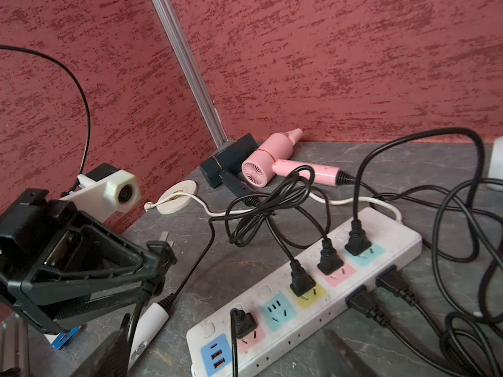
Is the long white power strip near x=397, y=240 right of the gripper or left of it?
right
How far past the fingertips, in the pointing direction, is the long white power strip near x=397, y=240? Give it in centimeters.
18.2
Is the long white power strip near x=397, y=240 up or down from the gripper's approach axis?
down
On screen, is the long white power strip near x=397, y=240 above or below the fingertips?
above
